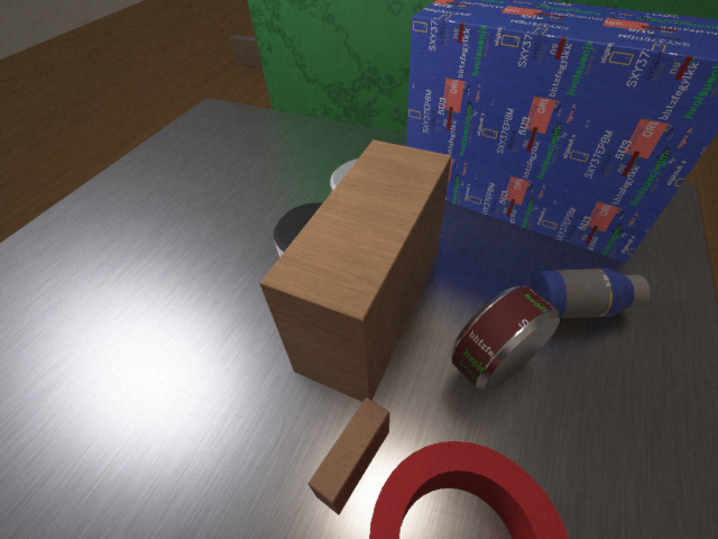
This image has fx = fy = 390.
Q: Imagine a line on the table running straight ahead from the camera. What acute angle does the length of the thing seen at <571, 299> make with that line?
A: 87°.
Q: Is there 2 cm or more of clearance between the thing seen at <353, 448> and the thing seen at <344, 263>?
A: No.
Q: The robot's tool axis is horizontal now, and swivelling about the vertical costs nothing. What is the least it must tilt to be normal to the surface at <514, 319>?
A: 78°.
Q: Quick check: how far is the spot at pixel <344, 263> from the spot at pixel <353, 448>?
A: 12 cm.
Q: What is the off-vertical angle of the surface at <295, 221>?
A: 90°.
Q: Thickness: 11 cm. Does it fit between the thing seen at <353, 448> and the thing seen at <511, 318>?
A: No.
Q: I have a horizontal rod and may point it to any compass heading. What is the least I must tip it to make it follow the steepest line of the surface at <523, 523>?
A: 90°.
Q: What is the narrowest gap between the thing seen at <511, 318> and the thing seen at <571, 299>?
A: 2 cm.
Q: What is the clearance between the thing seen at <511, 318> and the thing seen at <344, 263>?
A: 5 cm.
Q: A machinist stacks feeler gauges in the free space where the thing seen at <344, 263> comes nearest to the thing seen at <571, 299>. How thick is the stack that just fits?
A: 9 cm.
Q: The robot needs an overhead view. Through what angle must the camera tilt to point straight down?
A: 41°.
